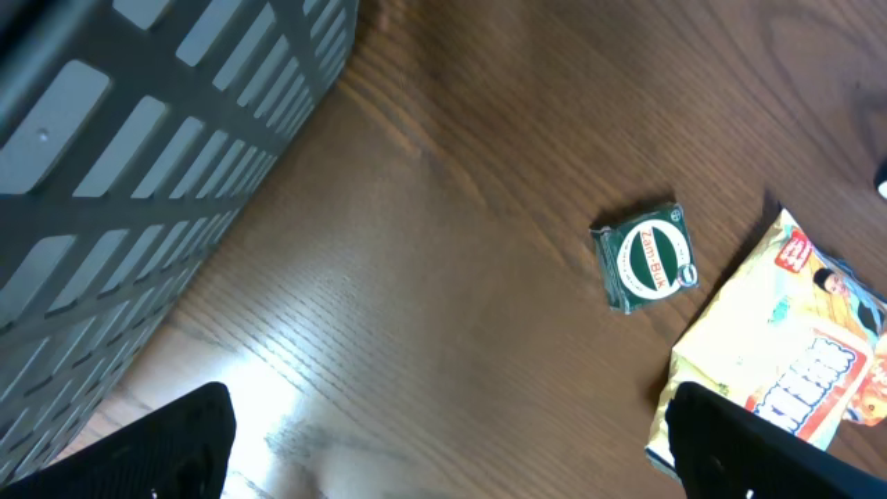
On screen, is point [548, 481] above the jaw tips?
No.
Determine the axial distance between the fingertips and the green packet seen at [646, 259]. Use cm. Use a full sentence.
In the gripper's forward direction, the gap from the tips to the green packet seen at [646, 259] measures 21.0 cm.
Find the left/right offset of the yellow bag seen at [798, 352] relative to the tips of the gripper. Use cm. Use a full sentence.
In the left-right direction, the yellow bag seen at [798, 352] is displaced from the claw by 24.9 cm right.
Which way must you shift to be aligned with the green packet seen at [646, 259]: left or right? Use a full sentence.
The green packet seen at [646, 259] is positioned to the gripper's right.
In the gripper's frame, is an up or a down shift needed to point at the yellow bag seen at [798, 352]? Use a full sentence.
To aim directly at the yellow bag seen at [798, 352], the end effector must shift, in its own frame, down.
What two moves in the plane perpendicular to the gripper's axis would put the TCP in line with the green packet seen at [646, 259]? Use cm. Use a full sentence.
In gripper coordinates, pointing the fingers straight at the green packet seen at [646, 259] calls for a shift of 14.0 cm right and 7.3 cm down.
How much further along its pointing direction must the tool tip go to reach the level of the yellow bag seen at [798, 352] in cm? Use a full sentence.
Measured along the approach axis, the fingertips are short of the yellow bag seen at [798, 352] by 18.0 cm.
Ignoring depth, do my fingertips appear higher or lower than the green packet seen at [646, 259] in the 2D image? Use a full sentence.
In the 2D image, the fingertips appear lower than the green packet seen at [646, 259].
